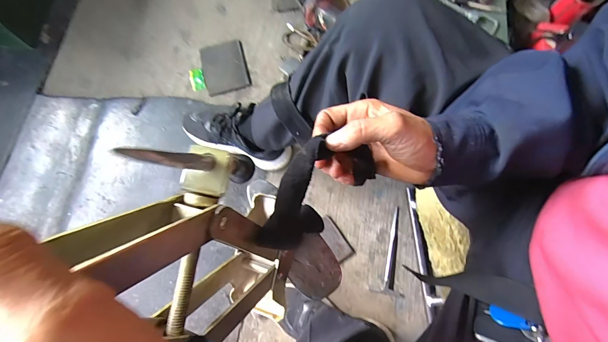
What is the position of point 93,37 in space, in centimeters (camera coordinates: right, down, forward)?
(-55.3, -35.0, 84.4)

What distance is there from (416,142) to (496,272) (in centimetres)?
18.1

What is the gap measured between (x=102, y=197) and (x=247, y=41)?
523 millimetres

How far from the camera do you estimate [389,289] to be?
66.9 cm

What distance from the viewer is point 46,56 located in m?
0.812

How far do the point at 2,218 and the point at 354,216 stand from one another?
763 millimetres

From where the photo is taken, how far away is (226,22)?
872mm

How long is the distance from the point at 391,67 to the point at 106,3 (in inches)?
34.32

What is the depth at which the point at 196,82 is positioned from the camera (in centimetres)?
82.0

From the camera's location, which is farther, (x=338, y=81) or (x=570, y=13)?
(x=570, y=13)

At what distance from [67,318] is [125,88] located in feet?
2.721

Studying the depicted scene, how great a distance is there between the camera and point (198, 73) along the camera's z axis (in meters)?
0.825

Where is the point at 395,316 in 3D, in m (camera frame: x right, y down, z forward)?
(0.186, 0.295, 0.654)

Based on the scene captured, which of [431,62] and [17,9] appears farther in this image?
[17,9]

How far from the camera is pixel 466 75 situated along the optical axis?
1.214 feet

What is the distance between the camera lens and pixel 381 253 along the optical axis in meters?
0.700

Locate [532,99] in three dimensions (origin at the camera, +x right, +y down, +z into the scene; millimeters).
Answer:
(204, -64, 287)

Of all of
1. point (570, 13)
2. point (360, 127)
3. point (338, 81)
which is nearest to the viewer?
point (360, 127)

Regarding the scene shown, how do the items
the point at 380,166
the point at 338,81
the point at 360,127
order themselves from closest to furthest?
1. the point at 360,127
2. the point at 380,166
3. the point at 338,81

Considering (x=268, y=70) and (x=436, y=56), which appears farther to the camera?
(x=268, y=70)

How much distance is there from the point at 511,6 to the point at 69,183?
3.514 ft

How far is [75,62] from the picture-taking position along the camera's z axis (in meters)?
0.817

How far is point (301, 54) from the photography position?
828mm
